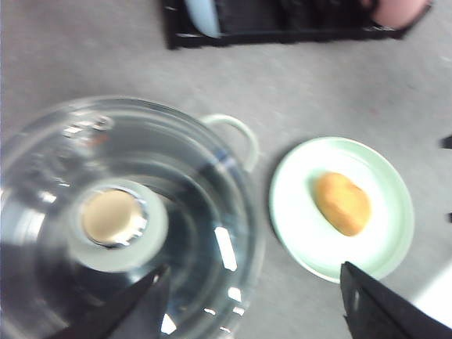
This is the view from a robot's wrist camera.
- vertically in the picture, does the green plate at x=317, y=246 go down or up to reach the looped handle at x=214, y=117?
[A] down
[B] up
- B
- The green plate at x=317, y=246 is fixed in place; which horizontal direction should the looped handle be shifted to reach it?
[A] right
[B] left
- A
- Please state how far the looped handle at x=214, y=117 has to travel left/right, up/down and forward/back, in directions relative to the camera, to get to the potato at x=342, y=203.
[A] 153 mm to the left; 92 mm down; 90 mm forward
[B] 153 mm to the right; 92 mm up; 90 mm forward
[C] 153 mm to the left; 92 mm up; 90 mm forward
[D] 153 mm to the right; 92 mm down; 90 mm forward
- D
